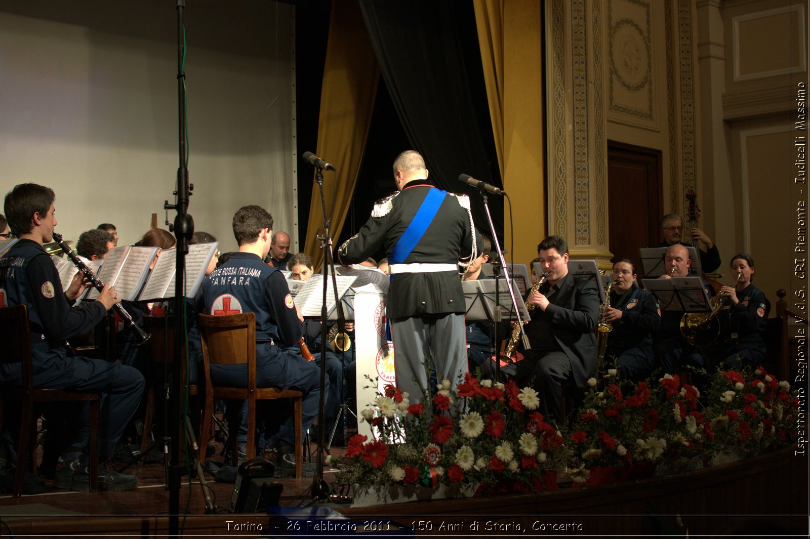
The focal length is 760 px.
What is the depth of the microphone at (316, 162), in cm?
378.9
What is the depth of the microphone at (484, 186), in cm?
459.0
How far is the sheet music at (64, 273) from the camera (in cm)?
457.8
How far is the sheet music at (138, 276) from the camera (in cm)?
403.1
